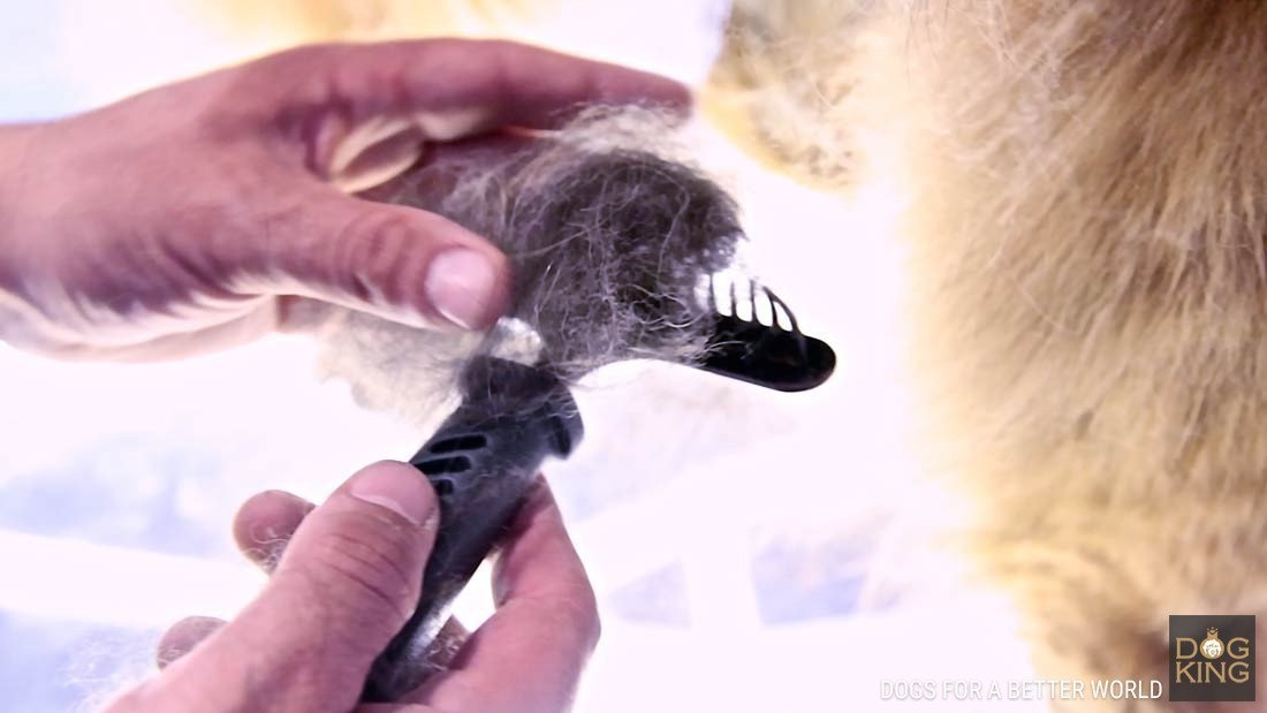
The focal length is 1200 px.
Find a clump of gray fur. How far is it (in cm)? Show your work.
Pixel: (566, 257)
Opposite edges: (326, 364), (718, 186)
Size in pixels = sqrt((718 - 326)^2 + (364 - 186)^2) = 431 px
Real size: about 11.0 cm
Depth = focal length * real size / size in pixels = 1200 * 11.0 / 431 = 30.6 cm
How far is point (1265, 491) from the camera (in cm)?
31.1
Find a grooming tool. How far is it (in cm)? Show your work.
Pixel: (541, 431)
Opposite edges: (363, 697), (773, 294)
Size in pixels = sqrt((773 - 363)^2 + (697 - 294)^2) = 575 px
Real size: about 14.5 cm
Depth = focal length * real size / size in pixels = 1200 * 14.5 / 575 = 30.3 cm
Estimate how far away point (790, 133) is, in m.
0.32
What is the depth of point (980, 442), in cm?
32.9
